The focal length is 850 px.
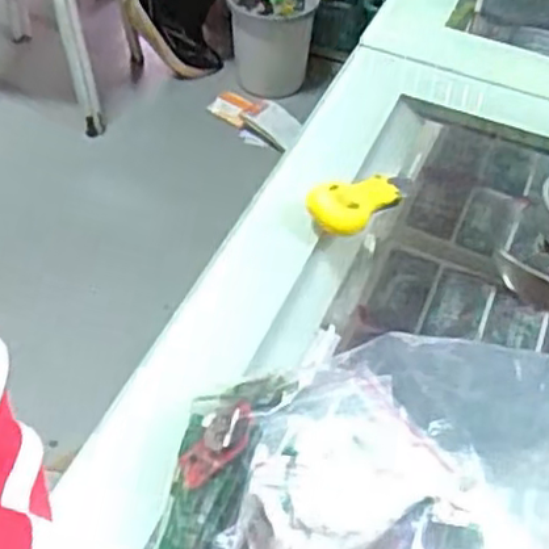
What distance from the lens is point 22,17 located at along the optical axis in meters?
1.938

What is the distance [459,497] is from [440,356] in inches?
2.53

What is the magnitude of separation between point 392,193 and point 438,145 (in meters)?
0.269

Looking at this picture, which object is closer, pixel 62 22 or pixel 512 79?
pixel 512 79

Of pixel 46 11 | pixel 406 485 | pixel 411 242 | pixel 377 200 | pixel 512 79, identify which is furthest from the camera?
pixel 46 11

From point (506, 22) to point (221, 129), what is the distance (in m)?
1.243

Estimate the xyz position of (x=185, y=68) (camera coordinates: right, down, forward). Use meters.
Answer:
(-0.213, -0.496, 2.045)

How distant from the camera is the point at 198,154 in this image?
7.028 ft

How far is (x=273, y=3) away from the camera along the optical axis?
6.344 feet

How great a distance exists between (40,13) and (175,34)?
0.298 m

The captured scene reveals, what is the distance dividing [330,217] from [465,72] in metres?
0.196

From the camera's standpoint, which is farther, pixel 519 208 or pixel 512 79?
pixel 519 208

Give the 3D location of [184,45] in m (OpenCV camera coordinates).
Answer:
(-0.213, -0.544, 2.011)

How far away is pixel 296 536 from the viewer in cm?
33.0

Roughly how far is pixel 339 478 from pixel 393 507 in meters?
0.024

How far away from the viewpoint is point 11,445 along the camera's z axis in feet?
0.795

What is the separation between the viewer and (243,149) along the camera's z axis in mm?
2069

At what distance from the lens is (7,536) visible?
0.695ft

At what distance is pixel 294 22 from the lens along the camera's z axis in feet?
6.320

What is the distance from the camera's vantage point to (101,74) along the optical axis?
2.063 metres

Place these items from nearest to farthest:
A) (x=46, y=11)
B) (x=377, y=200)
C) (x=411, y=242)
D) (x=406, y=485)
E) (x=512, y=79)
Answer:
(x=406, y=485) < (x=377, y=200) < (x=512, y=79) < (x=411, y=242) < (x=46, y=11)

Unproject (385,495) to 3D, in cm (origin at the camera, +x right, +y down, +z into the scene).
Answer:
(4.2, 8.3, 32.7)

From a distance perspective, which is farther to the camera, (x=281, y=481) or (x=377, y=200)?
(x=377, y=200)
